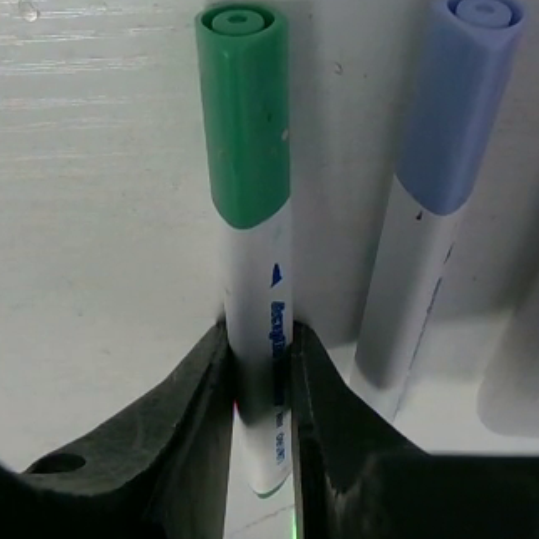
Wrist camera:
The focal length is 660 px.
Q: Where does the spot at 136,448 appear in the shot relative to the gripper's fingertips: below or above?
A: below
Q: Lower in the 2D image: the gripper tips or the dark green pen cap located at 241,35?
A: the gripper tips
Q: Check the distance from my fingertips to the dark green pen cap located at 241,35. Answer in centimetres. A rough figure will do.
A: 8
